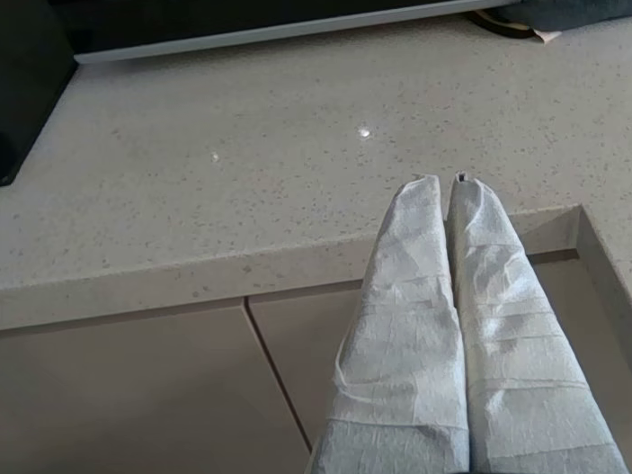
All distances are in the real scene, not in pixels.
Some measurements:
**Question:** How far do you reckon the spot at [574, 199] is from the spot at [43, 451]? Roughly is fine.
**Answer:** About 47 cm.

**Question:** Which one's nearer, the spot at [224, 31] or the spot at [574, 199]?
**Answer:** The spot at [574, 199].

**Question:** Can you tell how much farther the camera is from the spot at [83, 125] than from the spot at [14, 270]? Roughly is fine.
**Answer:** About 11 cm.

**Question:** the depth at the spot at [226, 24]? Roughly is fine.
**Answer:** About 50 cm.

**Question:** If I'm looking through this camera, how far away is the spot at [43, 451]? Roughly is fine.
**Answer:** About 52 cm.

